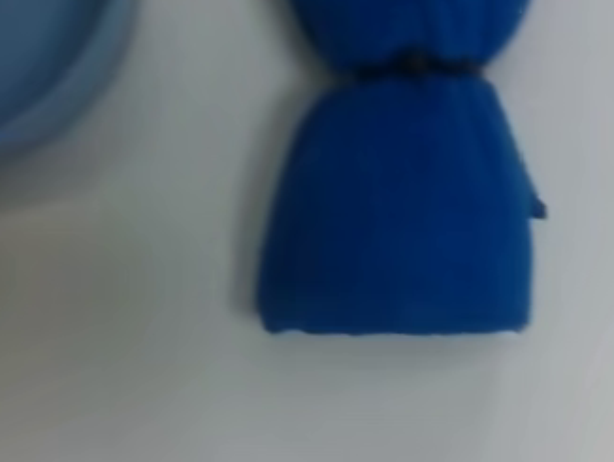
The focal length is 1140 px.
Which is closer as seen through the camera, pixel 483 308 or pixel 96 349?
pixel 483 308

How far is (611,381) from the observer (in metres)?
0.342

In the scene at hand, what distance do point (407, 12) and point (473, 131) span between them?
1.43 inches

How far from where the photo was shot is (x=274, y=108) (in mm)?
354

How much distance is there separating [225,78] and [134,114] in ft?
0.098

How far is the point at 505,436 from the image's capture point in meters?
0.342

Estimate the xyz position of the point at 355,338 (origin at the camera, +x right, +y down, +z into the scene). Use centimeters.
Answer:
(1.5, 3.2, 34.6)

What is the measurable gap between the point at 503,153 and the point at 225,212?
3.57 inches

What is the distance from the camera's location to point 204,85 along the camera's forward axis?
356mm

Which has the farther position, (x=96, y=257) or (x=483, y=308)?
(x=96, y=257)

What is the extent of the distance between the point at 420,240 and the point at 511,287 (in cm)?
2.7

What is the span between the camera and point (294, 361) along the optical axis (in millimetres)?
346

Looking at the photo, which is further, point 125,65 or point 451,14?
point 125,65

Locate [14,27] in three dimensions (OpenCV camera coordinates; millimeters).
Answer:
(-90, -62, 357)

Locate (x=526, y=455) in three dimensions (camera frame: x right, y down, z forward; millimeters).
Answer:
(65, 67, 341)

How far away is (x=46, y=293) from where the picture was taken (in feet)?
1.153

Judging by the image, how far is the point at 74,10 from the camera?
0.355 m

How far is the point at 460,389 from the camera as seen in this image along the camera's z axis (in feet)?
1.127

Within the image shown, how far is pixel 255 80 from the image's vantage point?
0.355m

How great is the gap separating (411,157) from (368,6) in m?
0.044

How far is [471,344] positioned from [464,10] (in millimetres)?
101
